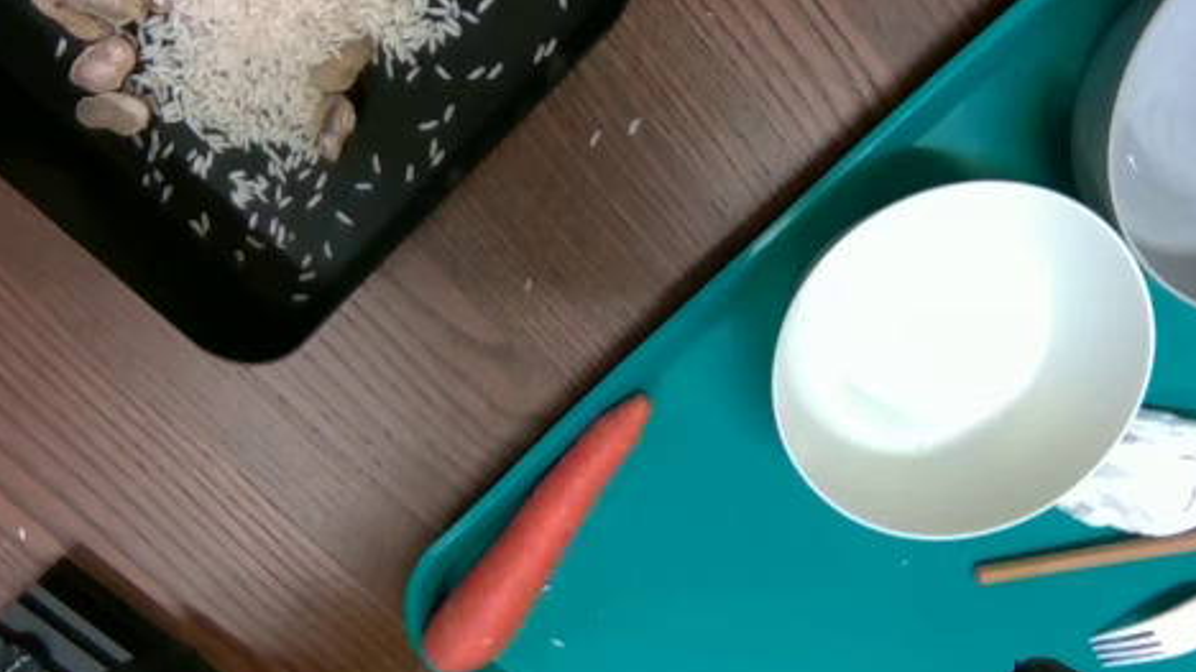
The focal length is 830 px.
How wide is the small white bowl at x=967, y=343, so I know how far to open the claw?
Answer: 11.9 centimeters
